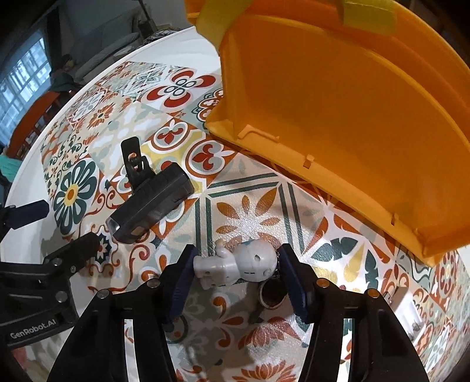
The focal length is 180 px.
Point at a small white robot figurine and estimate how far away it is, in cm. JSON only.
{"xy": [235, 264], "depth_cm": 10.1}
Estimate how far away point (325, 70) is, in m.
0.061
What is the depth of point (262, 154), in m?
0.139
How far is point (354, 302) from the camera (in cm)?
6.2
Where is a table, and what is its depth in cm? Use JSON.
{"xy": [264, 214], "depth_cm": 13.7}
